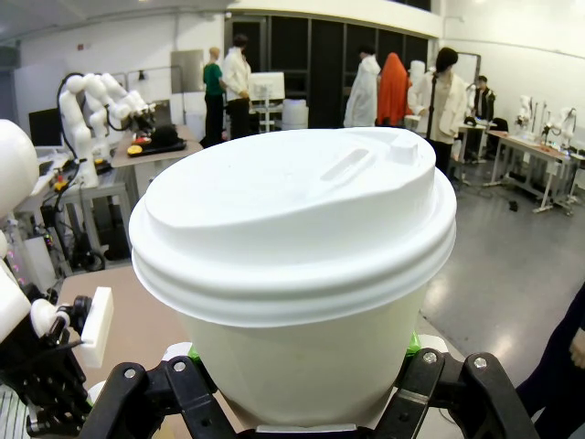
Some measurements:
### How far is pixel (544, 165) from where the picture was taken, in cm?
About 399 cm

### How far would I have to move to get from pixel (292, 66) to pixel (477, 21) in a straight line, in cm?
About 429 cm

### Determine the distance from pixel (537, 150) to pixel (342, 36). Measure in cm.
About 497 cm

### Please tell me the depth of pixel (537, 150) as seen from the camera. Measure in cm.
About 339 cm

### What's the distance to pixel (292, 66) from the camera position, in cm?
About 646 cm

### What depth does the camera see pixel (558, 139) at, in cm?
About 359 cm

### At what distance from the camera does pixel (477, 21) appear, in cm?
About 545 cm

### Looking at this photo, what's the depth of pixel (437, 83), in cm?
About 267 cm

